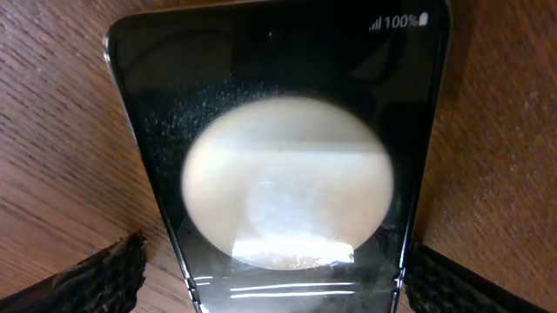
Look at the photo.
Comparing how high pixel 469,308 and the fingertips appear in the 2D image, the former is lower.
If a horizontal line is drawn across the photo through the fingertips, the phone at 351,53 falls above it.
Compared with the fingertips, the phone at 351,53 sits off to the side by 17 mm right.
